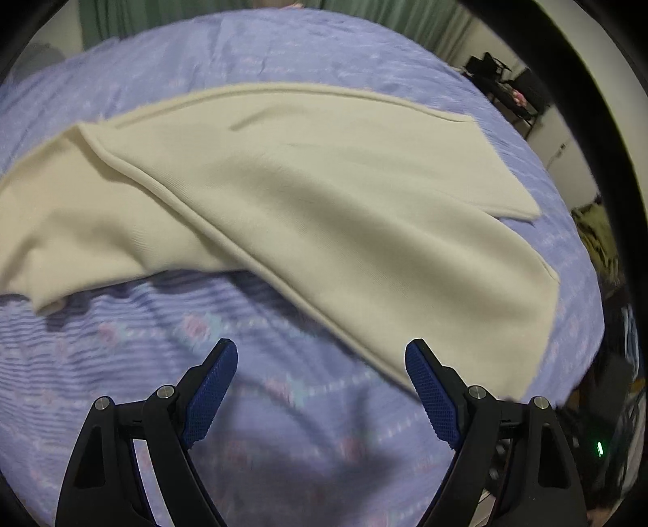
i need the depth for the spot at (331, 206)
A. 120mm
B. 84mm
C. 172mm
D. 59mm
C
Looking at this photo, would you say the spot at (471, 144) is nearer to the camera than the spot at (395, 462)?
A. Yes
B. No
B
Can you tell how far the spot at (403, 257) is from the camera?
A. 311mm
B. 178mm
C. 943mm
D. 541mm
B
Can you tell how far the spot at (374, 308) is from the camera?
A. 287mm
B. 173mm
B
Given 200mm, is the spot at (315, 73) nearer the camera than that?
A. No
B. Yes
A
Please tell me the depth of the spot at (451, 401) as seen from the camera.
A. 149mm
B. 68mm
B
